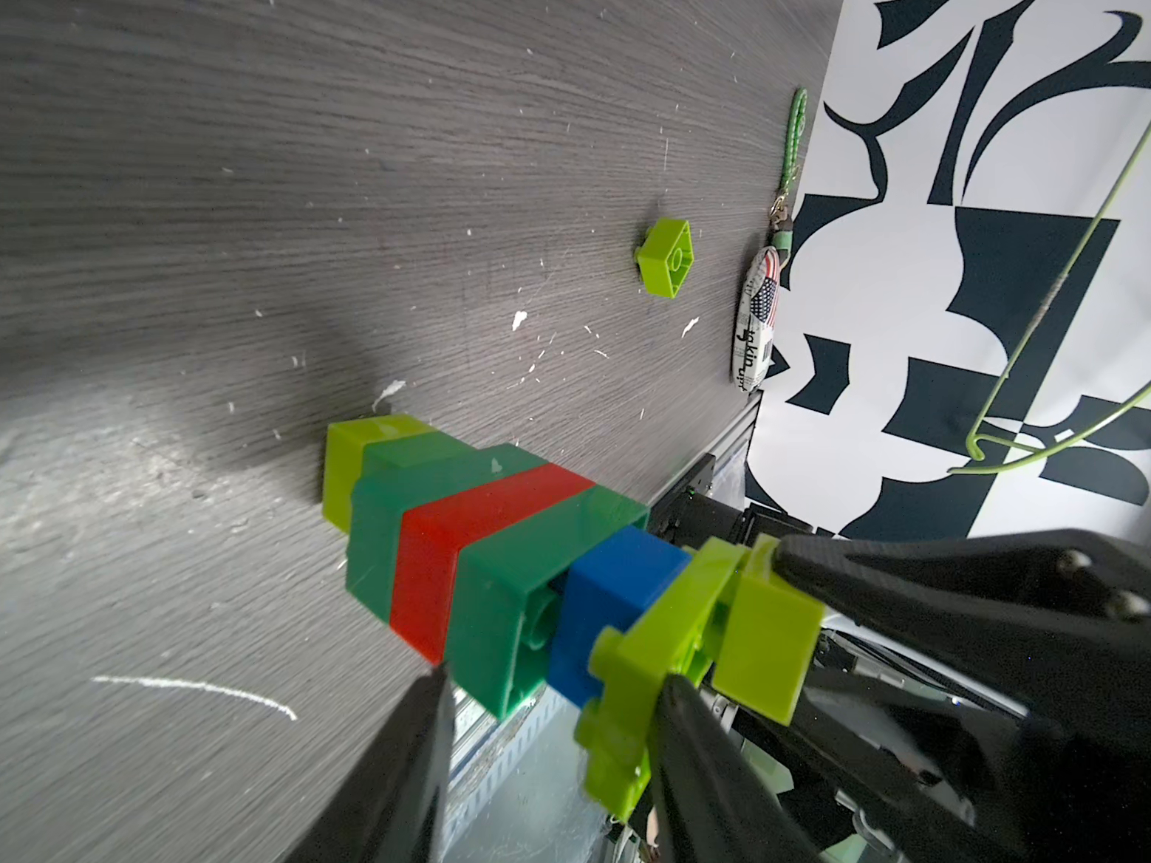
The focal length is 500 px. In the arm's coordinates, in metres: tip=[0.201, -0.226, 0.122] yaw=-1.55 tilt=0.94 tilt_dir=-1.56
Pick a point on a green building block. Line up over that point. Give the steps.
Green building block: pixel (479, 551)
Where the gripper would land: (496, 674)
Gap right in the picture ~ 0.012 m (as if seen from straight overhead; perspective puts the point's pixel left of the landing spot)
Gap up in the picture ~ 0.014 m
Picture right, in the arm's axes = (cos(yaw), sin(yaw)) = (cos(-1.55), sin(-1.55)) = (0.021, -1.000)
Picture up, in the arm's axes = (-sin(yaw), cos(yaw)) = (1.000, 0.021)
Move = gap right * picture right + gap up * picture up = 0.012 * (0.021, -1.000) + 0.014 * (1.000, 0.021) = (0.014, -0.012) m
New position = tip + move = (0.201, -0.226) + (0.014, -0.012) = (0.215, -0.238) m
Length of the move = sqrt(0.014**2 + (-0.012)**2) = 0.018 m
Already lined up (within 0.02 m)? 0.018 < 0.02, so yes
